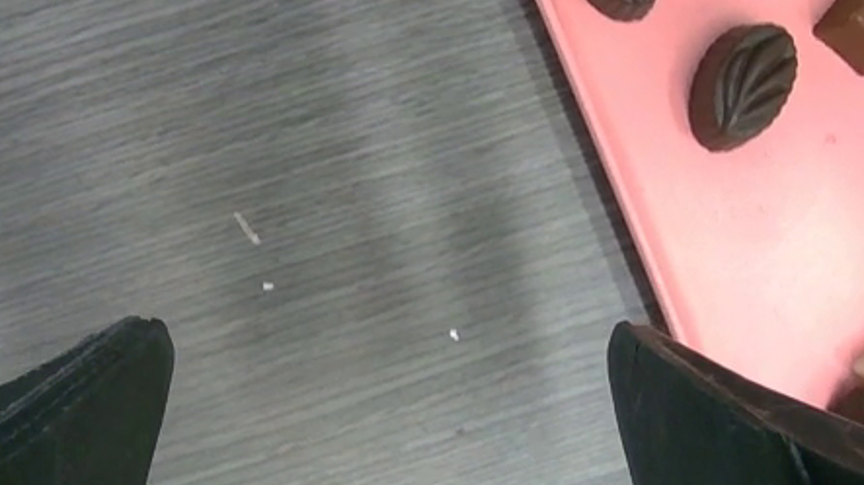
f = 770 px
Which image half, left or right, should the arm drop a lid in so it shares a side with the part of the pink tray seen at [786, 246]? right
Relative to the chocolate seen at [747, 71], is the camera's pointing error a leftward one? yes
